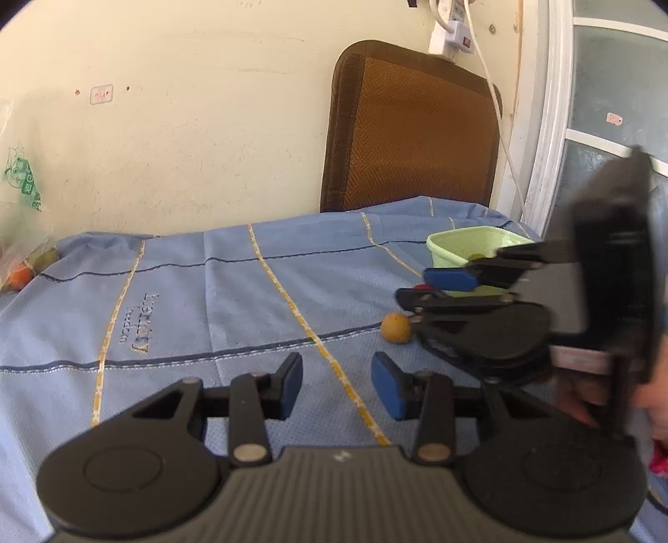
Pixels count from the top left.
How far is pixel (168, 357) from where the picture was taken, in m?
0.184
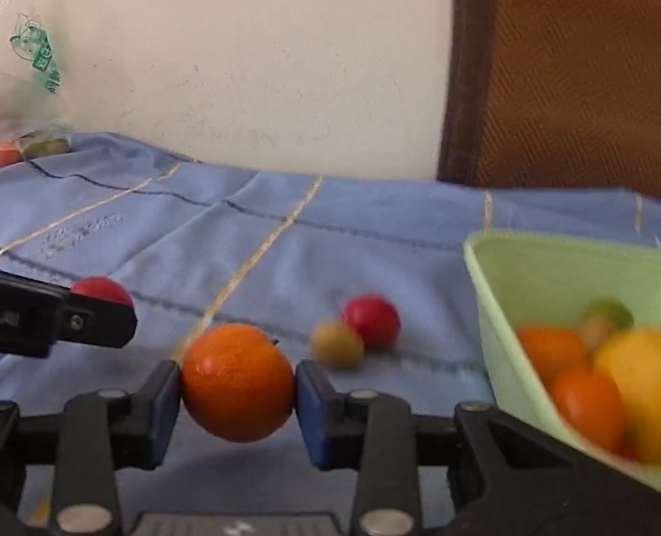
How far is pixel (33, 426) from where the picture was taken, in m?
0.078
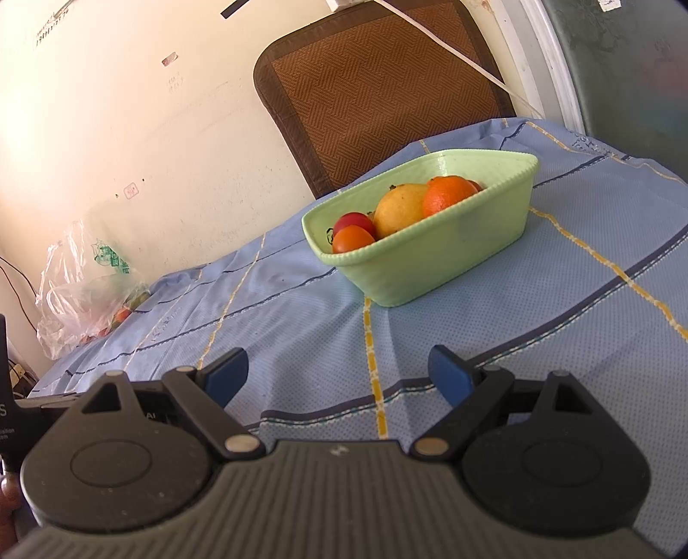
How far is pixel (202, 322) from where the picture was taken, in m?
0.340
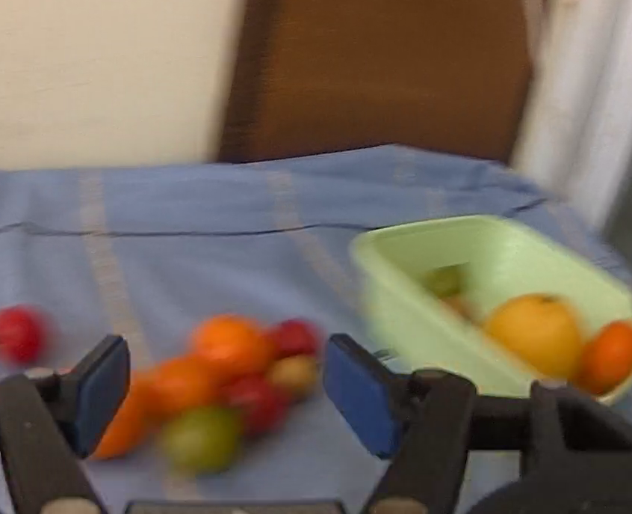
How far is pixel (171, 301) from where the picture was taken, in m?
0.316
